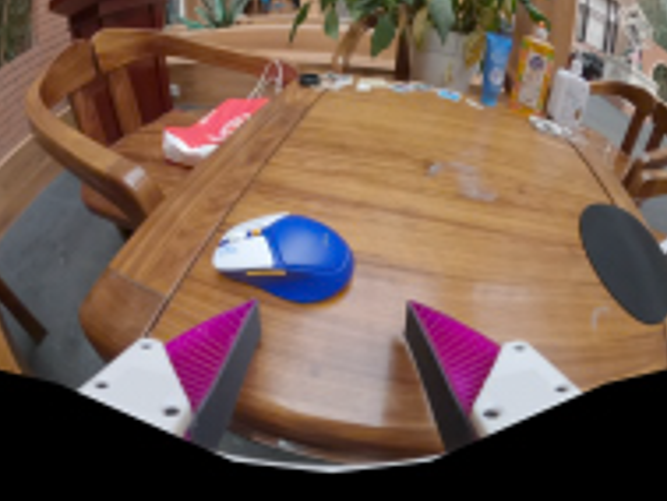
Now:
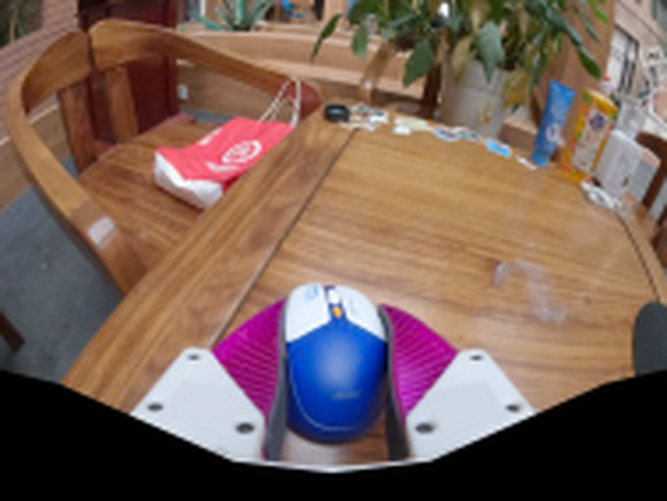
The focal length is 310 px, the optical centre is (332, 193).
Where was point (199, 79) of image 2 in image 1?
[189, 76]
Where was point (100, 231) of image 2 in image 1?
[134, 177]
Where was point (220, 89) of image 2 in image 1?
[209, 83]
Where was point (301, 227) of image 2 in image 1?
[283, 149]
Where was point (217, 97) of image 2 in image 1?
[206, 91]
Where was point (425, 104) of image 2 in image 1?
[397, 74]
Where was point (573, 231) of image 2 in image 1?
[512, 147]
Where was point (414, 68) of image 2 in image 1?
[379, 41]
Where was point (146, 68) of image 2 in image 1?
[141, 69]
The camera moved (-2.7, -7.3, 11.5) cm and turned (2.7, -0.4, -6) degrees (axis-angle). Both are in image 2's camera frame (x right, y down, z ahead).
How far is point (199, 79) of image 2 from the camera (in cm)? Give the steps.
Same point in image 1: (189, 76)
Lens distortion: too large to triangulate
Estimated depth ≈ 183.2 cm
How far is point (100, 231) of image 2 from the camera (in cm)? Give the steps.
Same point in image 1: (134, 177)
Lens distortion: too large to triangulate
Estimated depth ≈ 25.5 cm
